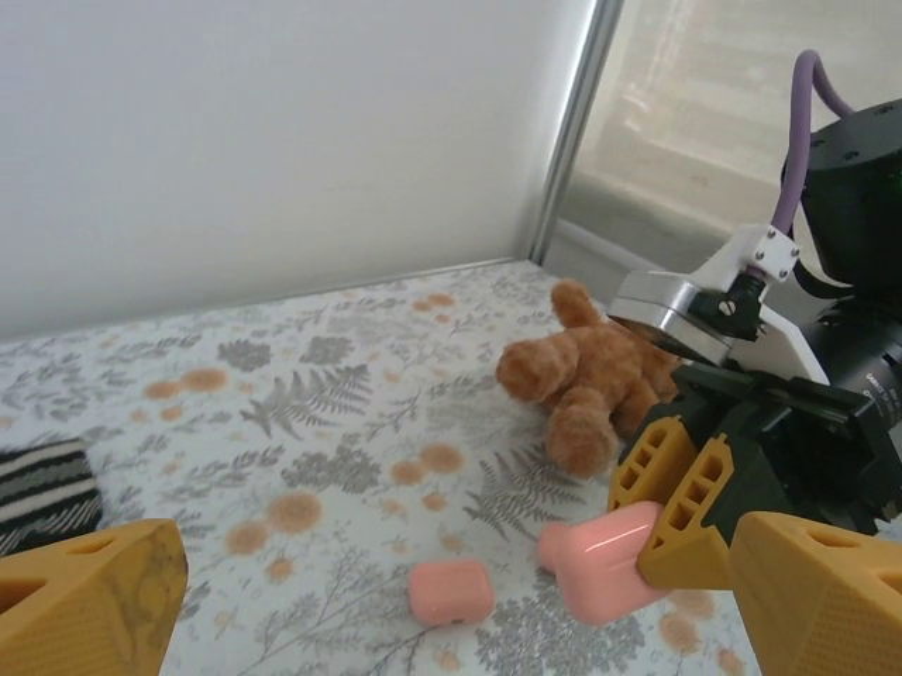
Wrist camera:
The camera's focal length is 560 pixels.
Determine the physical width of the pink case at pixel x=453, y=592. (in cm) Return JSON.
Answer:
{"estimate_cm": 4.1}
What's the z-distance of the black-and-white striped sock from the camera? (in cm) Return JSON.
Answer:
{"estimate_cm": 39.1}
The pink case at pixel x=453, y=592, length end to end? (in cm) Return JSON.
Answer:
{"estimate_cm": 5.9}
